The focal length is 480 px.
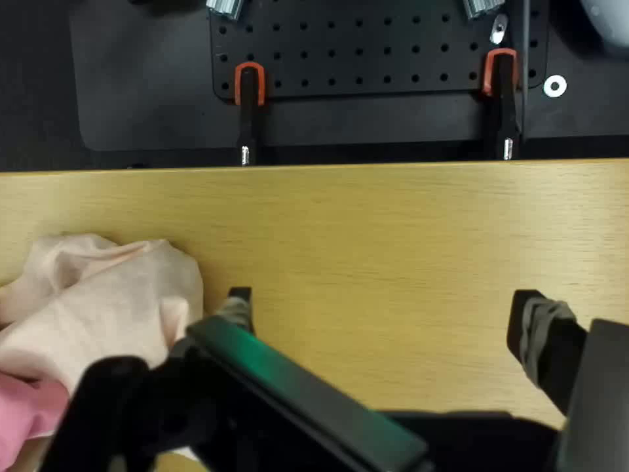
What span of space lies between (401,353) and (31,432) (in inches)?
9.97

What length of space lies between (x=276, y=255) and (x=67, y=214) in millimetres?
159

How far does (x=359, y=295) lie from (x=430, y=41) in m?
0.219

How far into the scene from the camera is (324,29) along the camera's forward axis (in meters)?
0.404

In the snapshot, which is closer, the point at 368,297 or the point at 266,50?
the point at 368,297

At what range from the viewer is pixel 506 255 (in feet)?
1.092

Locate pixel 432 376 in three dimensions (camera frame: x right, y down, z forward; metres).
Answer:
(0.084, 0.101, 0.349)

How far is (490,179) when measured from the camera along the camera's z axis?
0.326 metres

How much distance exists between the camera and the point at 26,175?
0.346 m

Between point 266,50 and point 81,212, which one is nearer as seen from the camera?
point 81,212

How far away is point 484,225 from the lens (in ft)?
1.086

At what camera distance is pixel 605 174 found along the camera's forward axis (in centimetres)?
32.1

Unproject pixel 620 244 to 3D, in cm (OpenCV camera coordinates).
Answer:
(20.1, 0.6, 32.7)

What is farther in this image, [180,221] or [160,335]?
[180,221]

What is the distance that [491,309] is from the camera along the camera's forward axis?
339 millimetres

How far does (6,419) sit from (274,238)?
0.203 m

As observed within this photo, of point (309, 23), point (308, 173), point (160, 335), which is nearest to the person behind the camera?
point (160, 335)

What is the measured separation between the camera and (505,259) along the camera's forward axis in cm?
33.3

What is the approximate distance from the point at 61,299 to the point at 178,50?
0.254m

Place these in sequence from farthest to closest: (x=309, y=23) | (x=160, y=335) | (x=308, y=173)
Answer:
(x=309, y=23)
(x=308, y=173)
(x=160, y=335)

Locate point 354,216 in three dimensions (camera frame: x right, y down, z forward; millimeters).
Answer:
(28, -13, 336)

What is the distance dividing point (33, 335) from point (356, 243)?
22.1 cm

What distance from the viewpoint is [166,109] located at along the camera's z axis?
1.478 feet
